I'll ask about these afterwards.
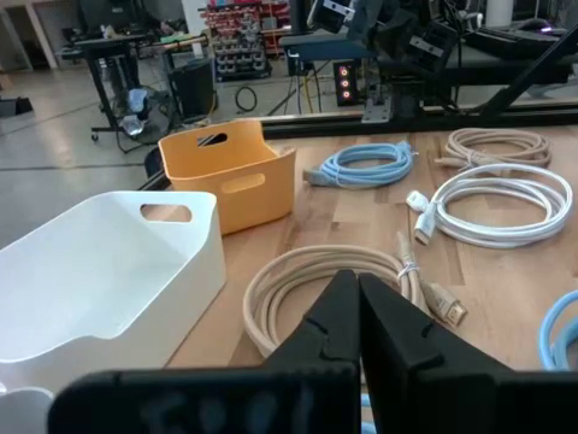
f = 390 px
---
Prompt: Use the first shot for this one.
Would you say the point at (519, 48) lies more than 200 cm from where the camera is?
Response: No

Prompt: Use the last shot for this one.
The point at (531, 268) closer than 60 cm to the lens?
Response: Yes

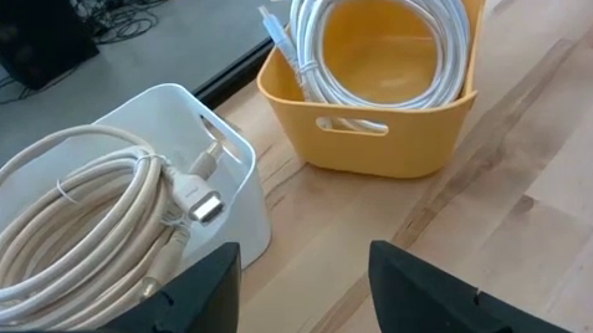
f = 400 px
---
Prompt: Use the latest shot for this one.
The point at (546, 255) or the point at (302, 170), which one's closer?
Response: point at (546, 255)

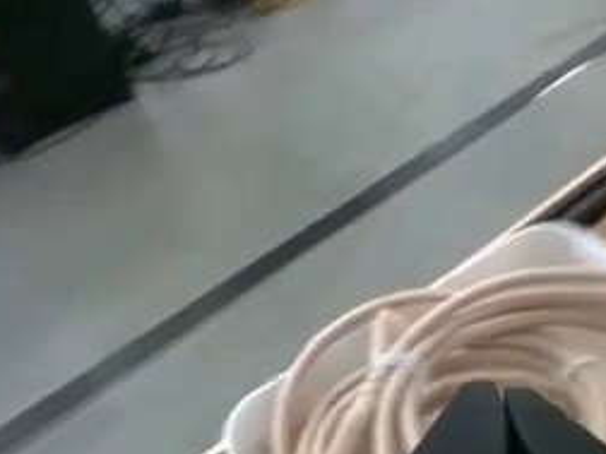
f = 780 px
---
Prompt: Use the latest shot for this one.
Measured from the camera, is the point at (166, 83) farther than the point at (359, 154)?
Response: Yes

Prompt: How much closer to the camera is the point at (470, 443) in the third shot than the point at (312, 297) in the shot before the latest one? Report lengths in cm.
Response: 17.4

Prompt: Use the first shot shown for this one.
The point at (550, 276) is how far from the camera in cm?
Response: 27.8

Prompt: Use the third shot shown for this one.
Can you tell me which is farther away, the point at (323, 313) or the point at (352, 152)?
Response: point at (352, 152)

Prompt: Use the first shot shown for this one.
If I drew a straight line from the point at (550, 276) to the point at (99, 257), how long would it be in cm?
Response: 38.2

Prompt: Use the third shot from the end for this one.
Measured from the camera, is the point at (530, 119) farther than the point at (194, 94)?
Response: No

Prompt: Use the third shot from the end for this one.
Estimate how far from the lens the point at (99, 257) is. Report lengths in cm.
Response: 36.9

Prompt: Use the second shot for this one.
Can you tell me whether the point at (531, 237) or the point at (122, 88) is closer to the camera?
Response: point at (531, 237)

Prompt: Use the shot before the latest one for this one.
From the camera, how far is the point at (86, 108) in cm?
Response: 206.2

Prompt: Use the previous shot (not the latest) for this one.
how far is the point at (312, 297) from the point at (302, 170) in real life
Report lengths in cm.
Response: 11.1

